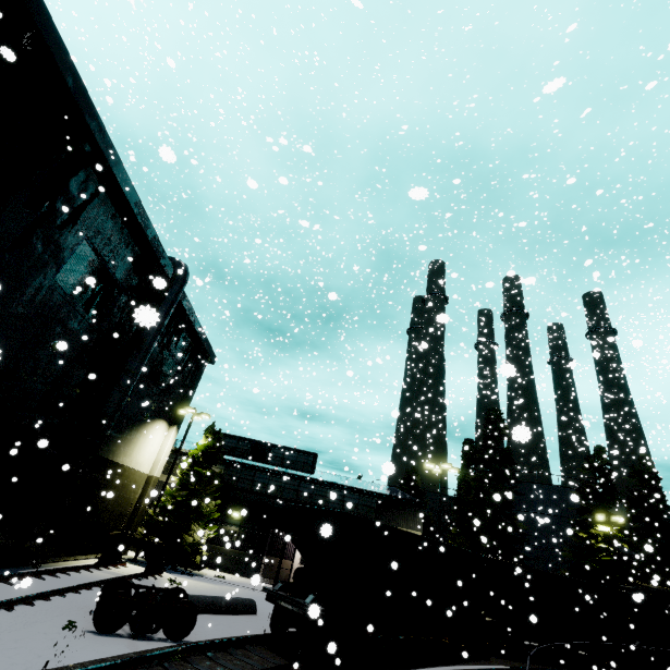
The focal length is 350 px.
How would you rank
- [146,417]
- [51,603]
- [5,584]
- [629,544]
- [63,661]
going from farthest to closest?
1. [629,544]
2. [146,417]
3. [5,584]
4. [51,603]
5. [63,661]

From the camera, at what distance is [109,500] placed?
2142 cm

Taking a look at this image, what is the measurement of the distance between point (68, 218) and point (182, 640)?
16.0 meters

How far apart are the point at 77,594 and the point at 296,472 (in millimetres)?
20345

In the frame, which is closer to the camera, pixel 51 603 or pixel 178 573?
pixel 51 603

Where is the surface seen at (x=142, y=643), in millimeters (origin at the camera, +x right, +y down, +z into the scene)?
(-5520, 8790, 9922)

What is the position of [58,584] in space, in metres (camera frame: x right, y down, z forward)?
(-10.57, 9.51, 13.22)

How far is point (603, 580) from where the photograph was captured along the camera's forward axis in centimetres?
2908

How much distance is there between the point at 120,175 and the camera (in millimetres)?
15317

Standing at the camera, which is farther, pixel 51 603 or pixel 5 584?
pixel 5 584

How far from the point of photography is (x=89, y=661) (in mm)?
8125

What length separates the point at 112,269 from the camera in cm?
1750

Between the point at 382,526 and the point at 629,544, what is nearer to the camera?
the point at 382,526

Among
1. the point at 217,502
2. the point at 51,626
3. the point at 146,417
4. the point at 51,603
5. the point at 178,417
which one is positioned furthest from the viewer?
the point at 178,417

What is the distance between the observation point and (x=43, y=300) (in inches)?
547

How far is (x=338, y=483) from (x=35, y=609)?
22.0 metres

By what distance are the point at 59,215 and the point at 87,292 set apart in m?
3.81

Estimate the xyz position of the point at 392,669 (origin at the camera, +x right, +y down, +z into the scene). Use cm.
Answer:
(205, 1204, 1262)

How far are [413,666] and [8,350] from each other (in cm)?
1953

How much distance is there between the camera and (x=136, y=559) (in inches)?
879

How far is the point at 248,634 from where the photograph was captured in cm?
1292

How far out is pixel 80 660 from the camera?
8123 mm

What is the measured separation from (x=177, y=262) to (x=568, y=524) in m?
44.2
